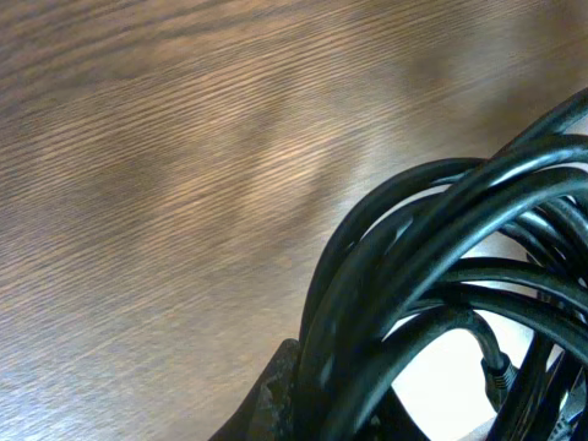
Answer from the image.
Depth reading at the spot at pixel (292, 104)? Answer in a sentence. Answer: The camera sees the spot at pixel (292, 104) at a depth of 21.1 cm.
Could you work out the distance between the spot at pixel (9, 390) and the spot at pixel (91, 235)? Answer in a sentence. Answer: Measured in 3D, the distance from the spot at pixel (9, 390) to the spot at pixel (91, 235) is 8.3 cm.
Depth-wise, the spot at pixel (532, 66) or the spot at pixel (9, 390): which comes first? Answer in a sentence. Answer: In this photo, of the spot at pixel (532, 66) and the spot at pixel (9, 390), the one closer to the camera is the spot at pixel (9, 390).
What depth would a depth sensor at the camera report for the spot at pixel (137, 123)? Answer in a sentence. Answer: Seen from the camera, the spot at pixel (137, 123) lies at a depth of 19.5 cm.
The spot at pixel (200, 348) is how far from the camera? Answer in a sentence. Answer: The spot at pixel (200, 348) is at a depth of 22.0 cm.
